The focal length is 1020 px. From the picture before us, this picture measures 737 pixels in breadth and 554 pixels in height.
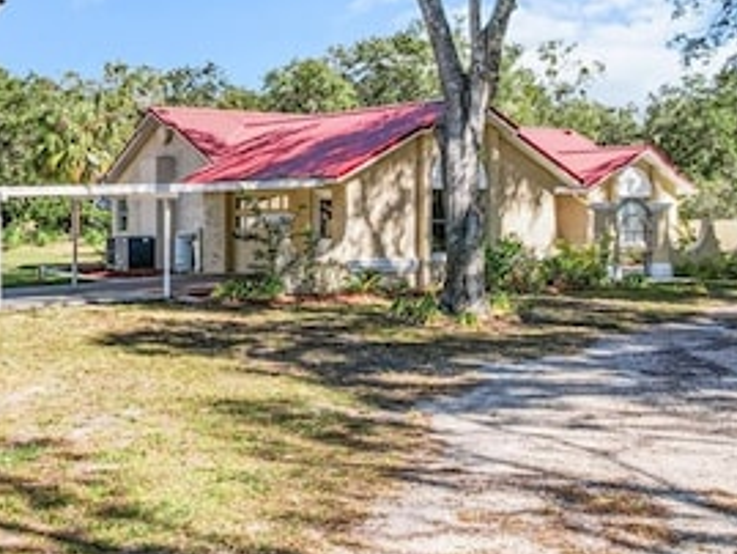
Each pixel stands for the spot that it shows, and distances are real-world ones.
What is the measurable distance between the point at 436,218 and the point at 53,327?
32.5 feet

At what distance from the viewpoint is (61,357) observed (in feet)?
39.8

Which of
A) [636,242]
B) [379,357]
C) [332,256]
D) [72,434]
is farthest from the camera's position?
[636,242]

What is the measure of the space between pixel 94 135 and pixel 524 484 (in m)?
33.2

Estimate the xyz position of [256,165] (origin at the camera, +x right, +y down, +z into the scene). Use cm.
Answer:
(-242, -238, 2163)

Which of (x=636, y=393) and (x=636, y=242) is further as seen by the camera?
(x=636, y=242)

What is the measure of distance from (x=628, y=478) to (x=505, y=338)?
7305 mm

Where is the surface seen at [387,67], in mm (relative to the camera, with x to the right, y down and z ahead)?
(795, -9207, 44589)

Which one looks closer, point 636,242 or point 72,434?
point 72,434

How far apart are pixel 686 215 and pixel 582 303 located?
1708cm

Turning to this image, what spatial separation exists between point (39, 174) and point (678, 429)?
32998 millimetres

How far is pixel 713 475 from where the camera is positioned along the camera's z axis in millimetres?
7429

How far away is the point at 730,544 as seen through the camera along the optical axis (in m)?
5.94

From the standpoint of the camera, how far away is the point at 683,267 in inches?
1068

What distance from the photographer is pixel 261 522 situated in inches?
243

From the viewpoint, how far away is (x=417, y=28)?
144 ft

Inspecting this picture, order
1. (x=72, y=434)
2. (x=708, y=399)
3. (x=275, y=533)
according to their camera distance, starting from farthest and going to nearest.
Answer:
(x=708, y=399) > (x=72, y=434) > (x=275, y=533)

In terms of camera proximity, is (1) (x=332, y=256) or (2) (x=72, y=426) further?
(1) (x=332, y=256)

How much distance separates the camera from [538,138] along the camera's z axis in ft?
91.4

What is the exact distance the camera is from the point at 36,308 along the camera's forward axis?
56.4 ft

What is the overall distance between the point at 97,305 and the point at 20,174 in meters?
24.7

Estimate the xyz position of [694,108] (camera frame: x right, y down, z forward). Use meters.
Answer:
(12.40, -6.55, 40.49)

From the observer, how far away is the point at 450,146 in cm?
1660
